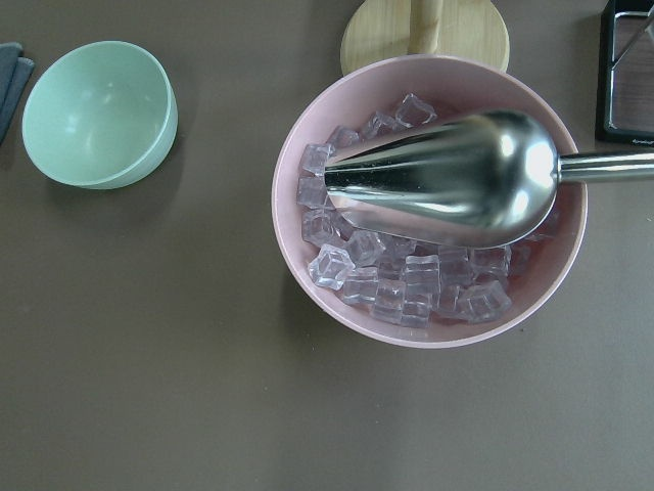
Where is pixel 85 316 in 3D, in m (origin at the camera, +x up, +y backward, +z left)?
(-0.064, -0.416, 0.214)

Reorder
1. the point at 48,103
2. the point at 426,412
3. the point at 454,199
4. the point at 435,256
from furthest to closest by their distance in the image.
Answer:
the point at 48,103 > the point at 426,412 > the point at 435,256 > the point at 454,199

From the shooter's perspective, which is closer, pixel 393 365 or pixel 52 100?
pixel 393 365

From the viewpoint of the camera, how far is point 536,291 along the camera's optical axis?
0.957 feet

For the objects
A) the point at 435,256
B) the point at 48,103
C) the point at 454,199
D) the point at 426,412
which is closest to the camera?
the point at 454,199

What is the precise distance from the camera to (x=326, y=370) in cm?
38.0

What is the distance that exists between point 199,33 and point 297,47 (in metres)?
0.103

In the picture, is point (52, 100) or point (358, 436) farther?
point (52, 100)

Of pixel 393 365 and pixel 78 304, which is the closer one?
pixel 393 365

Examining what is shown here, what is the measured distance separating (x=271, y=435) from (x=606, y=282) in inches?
11.36

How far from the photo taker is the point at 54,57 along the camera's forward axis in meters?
0.487

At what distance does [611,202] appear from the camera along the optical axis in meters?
0.382

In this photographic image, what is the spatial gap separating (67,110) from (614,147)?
1.581ft

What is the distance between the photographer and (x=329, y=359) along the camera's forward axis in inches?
15.01

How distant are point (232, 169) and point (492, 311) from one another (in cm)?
25.7

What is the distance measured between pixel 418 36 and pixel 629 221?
0.229m

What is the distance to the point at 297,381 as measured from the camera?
381 millimetres

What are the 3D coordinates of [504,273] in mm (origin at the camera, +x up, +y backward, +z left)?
(-20, -321, -119)

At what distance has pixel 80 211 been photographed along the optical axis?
441 millimetres

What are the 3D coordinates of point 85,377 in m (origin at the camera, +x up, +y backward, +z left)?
(-0.114, -0.403, 0.207)

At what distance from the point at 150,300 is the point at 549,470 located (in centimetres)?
34.3

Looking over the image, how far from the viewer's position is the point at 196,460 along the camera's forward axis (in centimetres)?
37.6

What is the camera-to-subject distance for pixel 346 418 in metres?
0.369
